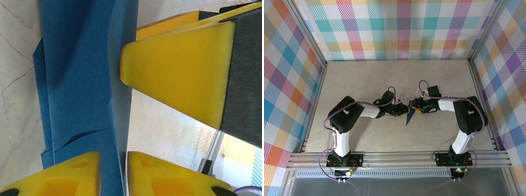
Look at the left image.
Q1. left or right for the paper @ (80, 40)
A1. Pretty sure it's left.

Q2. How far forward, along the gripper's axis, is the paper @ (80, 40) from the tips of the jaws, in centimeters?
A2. That'd be 3.5 centimeters.

